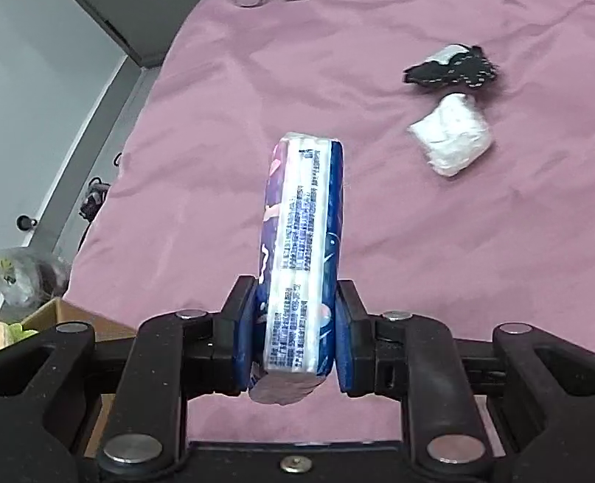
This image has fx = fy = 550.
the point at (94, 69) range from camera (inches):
60
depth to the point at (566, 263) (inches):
10
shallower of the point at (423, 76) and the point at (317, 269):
point at (317, 269)
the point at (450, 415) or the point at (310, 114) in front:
point at (450, 415)
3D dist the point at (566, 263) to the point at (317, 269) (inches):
7
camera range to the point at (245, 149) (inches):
18
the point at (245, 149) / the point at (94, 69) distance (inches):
51
